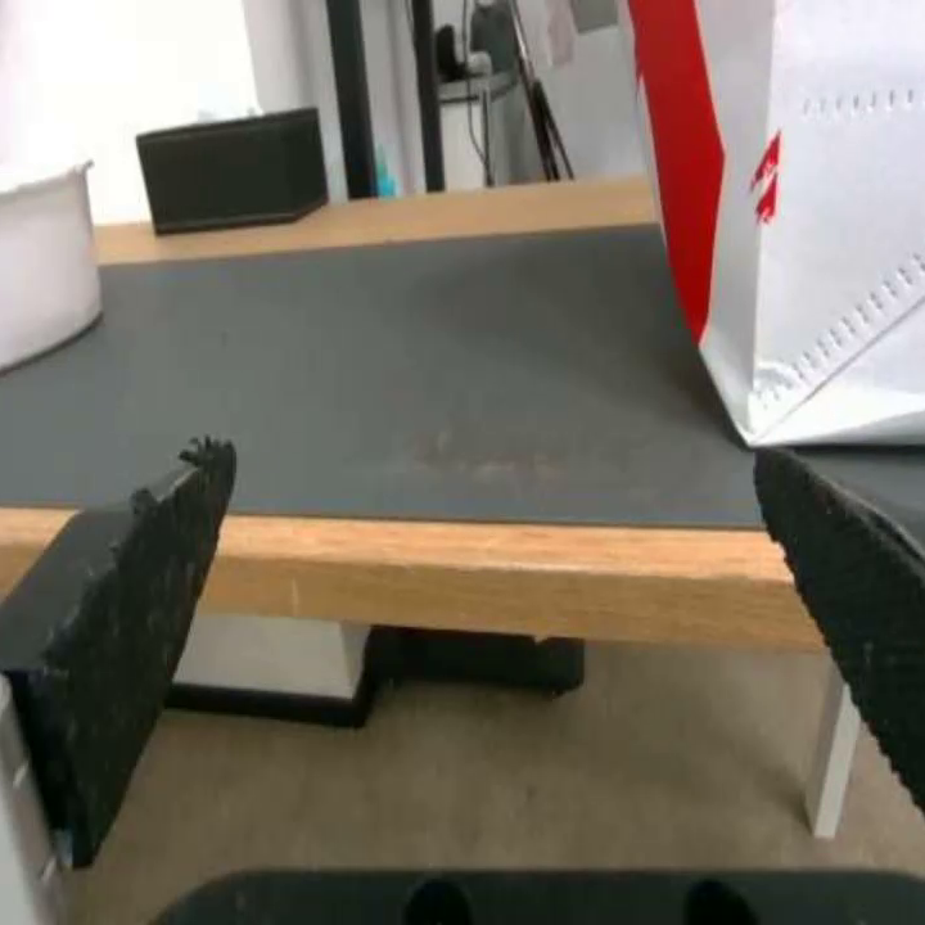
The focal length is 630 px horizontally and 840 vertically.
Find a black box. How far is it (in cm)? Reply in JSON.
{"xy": [240, 171], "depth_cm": 77.4}
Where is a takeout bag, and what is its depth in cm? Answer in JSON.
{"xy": [857, 156], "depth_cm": 22.0}
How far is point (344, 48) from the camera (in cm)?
95.1
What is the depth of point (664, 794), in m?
1.051
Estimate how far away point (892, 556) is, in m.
0.086
